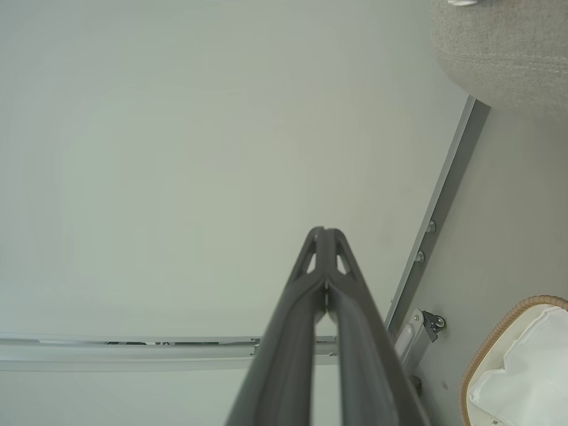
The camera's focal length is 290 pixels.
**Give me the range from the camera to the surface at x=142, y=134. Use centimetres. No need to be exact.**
60 centimetres

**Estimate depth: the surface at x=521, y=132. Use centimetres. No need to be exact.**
52 centimetres

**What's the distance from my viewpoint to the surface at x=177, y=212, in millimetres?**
685 millimetres

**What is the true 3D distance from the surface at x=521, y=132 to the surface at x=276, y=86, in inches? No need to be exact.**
19 inches

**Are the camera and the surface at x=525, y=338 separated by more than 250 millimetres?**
yes

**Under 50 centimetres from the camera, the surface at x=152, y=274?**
no

